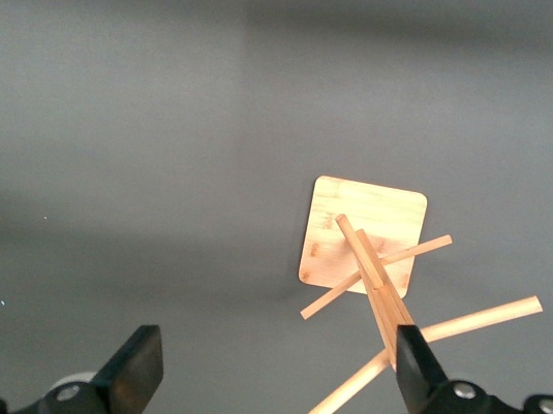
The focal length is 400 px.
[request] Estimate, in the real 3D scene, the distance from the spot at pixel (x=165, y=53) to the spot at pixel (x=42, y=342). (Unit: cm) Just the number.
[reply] 48.6
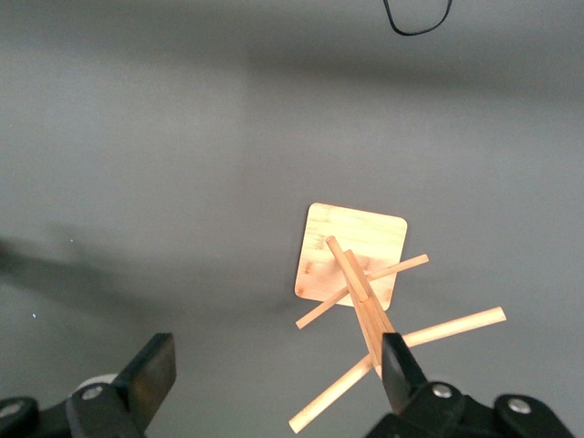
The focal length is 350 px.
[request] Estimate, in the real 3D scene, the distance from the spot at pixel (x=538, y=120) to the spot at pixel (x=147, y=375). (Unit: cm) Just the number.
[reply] 64.7
